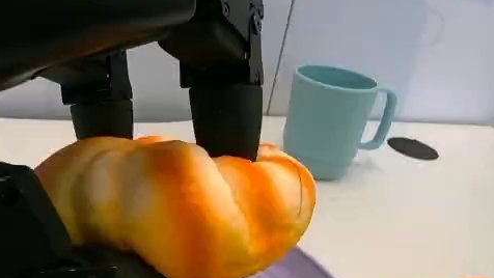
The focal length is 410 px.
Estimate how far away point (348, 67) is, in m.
0.503
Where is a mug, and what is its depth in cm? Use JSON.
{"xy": [331, 105], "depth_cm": 35.2}
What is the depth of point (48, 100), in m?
0.458
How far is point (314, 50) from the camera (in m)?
0.486
